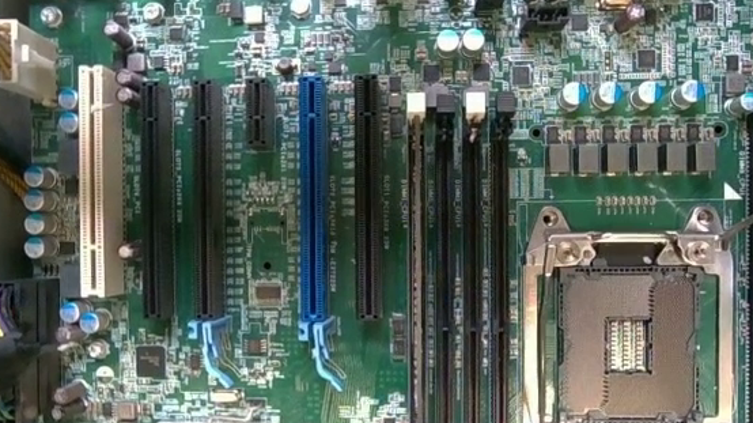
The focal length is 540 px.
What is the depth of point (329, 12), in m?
0.206
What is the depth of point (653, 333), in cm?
19.8
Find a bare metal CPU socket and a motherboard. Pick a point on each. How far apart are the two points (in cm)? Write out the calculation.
Bare metal CPU socket: at (628, 320), depth ≈ 19.9 cm
Motherboard: at (435, 193), depth ≈ 20.2 cm
Difference across the image ≈ 8.6 cm
Depth difference = 20.2 - 19.9 = 0.3 cm
Distance = √(difference across the image² + depth difference²) = √(8.6² + 0.3²) = 8.6 cm
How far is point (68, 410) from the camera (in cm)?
20.5
